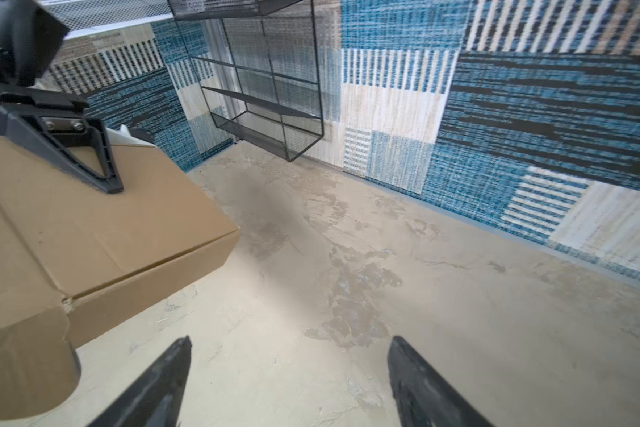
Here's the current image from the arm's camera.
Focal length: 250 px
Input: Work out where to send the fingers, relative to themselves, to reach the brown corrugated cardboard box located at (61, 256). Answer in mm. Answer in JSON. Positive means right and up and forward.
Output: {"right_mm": -129, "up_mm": 4, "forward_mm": 56}
